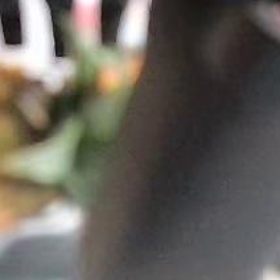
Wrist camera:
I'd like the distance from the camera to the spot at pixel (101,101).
0.121 metres.

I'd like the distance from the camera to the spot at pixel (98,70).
0.123 metres.

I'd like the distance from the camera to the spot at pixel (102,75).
0.123 metres.

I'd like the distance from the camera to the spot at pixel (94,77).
0.122 metres.

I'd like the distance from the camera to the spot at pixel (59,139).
0.121 metres.

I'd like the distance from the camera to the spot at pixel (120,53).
0.135 metres.

